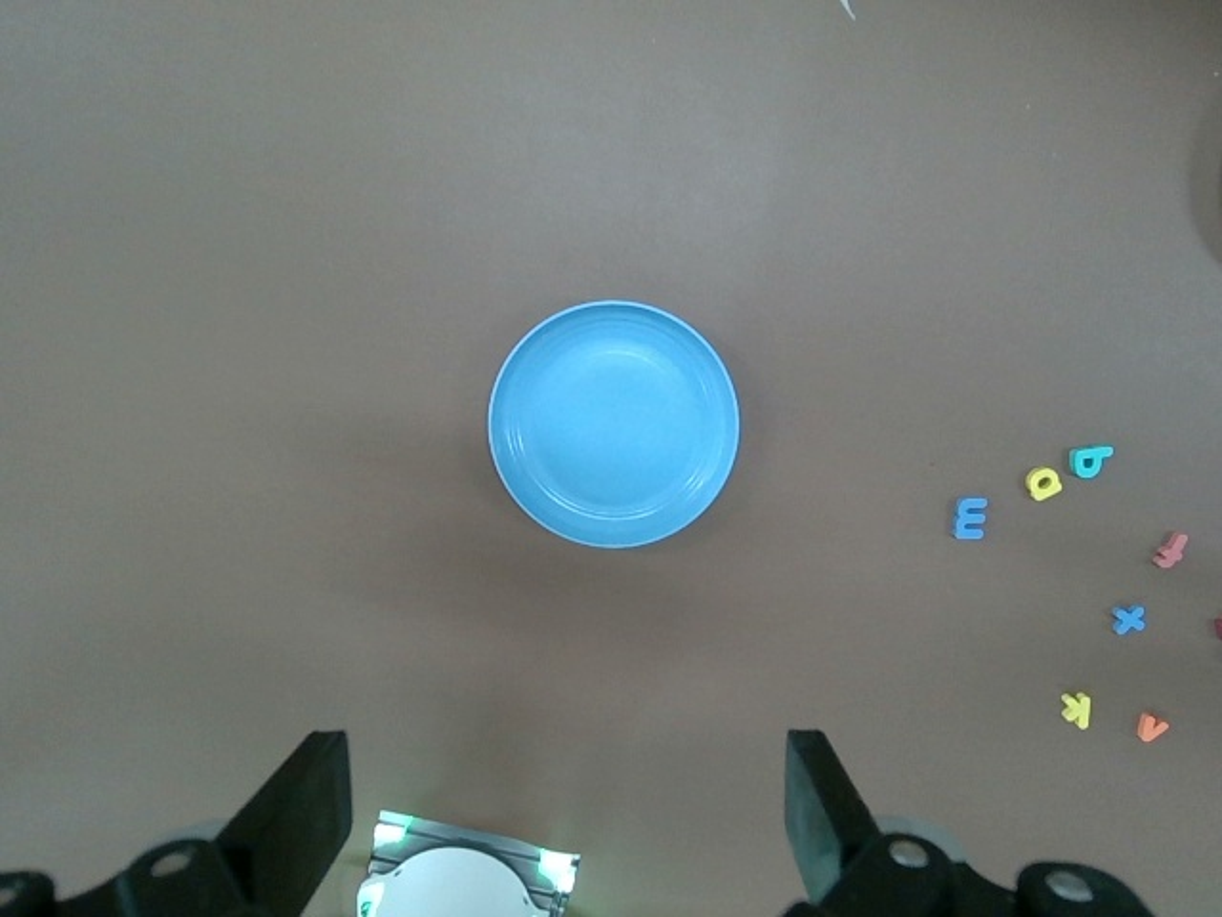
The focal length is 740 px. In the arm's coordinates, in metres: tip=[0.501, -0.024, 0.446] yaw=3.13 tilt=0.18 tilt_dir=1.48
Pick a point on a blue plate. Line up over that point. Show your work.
Blue plate: pixel (613, 411)
Where the gripper would land: (609, 398)
Error right in the image ≈ 0.003 m
Error up in the image ≈ -0.010 m
Image right, in the arm's axes = (cos(yaw), sin(yaw)) = (cos(3.13), sin(3.13)) = (-1.000, 0.012)
Image up, in the arm's axes = (-sin(yaw), cos(yaw)) = (-0.012, -1.000)
Move = error right × image right + error up × image up = 0.003 × (-1.000, 0.012) + (-0.010) × (-0.012, -1.000) = (-0.003, 0.010) m
New position = tip + move = (0.501, -0.024) + (-0.003, 0.010) = (0.498, -0.014) m
Length of the move = √((-0.003)² + 0.010²) = 0.010 m
Lined up already (within 0.02 m)? 0.010 < 0.02, so yes
